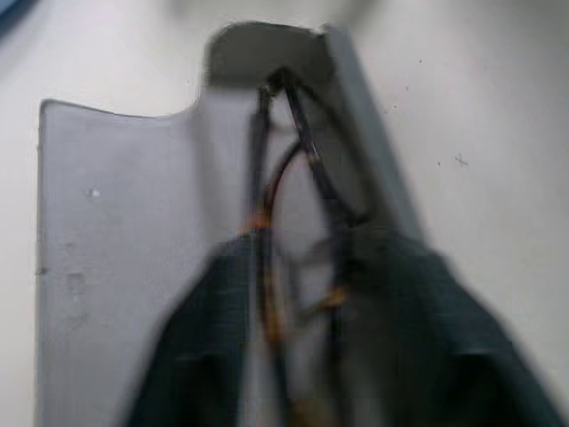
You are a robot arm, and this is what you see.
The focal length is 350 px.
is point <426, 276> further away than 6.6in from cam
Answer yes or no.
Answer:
No.
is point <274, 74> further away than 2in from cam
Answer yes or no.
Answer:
Yes.
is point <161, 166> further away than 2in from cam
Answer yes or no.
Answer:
Yes.
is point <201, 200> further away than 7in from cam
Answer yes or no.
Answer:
No.
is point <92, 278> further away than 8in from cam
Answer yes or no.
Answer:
No.
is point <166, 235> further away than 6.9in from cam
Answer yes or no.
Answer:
No.
